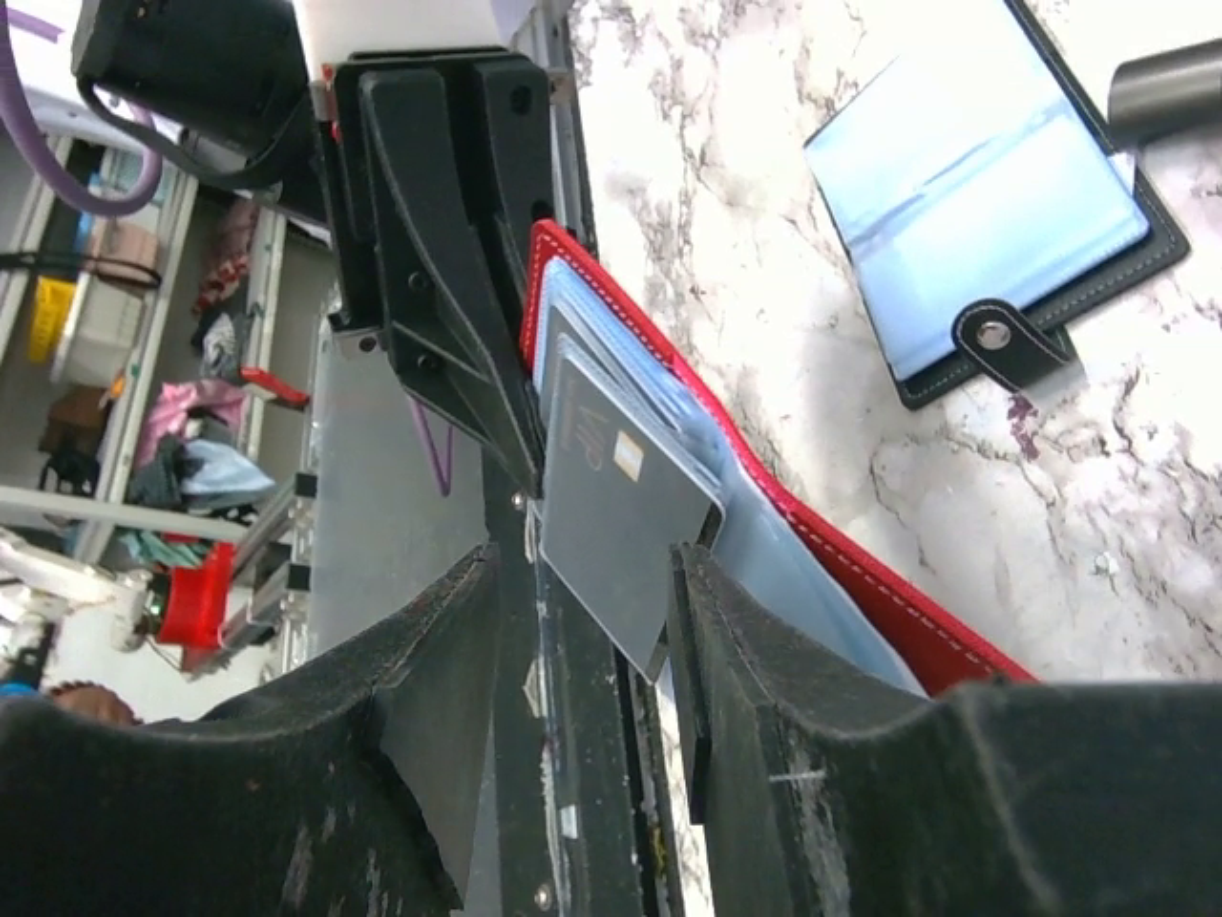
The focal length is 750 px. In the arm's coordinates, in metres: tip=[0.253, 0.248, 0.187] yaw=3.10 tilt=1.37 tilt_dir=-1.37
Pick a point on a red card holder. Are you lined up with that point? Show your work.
Red card holder: pixel (940, 648)
Going straight down, the gripper lands at: (994, 641)
Error right in the picture ≈ 0.044 m (measured in the arm's xy plane; from this camera angle, the point appears left of the landing spot)
Error up in the picture ≈ -0.018 m
Picture right, in the arm's axes = (cos(yaw), sin(yaw)) = (cos(3.10), sin(3.10)) = (-0.999, 0.042)
Picture up, in the arm's axes = (-sin(yaw), cos(yaw)) = (-0.042, -0.999)
Move = error right × picture right + error up × picture up = 0.044 × (-0.999, 0.042) + (-0.018) × (-0.042, -0.999) = (-0.043, 0.020) m
New position = tip + move = (0.253, 0.248) + (-0.043, 0.020) = (0.210, 0.268) m
Distance to move = √((-0.043)² + 0.020²) = 0.047 m
Lined up (within 0.02 m)? 0.047 ≥ 0.02, so no
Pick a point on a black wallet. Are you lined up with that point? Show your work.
Black wallet: pixel (1012, 344)
Going straight down, the gripper lands at: (994, 641)
Error right in the picture ≈ 0.038 m
Error up in the picture ≈ 0.087 m
Picture right, in the arm's axes = (cos(yaw), sin(yaw)) = (cos(3.10), sin(3.10)) = (-0.999, 0.042)
Picture up, in the arm's axes = (-sin(yaw), cos(yaw)) = (-0.042, -0.999)
Move = error right × picture right + error up × picture up = 0.038 × (-0.999, 0.042) + 0.087 × (-0.042, -0.999) = (-0.042, -0.085) m
New position = tip + move = (0.253, 0.248) + (-0.042, -0.085) = (0.211, 0.163) m
Distance to move = √((-0.042)² + (-0.085)²) = 0.095 m
Lined up (within 0.02 m)? 0.095 ≥ 0.02, so no
